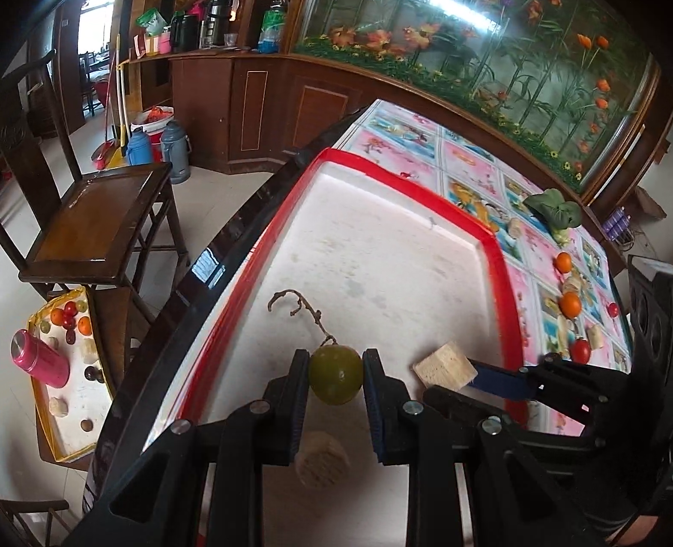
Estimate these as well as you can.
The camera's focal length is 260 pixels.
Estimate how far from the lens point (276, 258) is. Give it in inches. 6.8 inches.
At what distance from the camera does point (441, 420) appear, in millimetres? 67 millimetres.
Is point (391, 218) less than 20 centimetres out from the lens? Nope.
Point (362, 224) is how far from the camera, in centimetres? 21.8 centimetres.
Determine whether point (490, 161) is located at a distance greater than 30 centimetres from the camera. Yep.
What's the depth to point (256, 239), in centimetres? 18.7 centimetres.
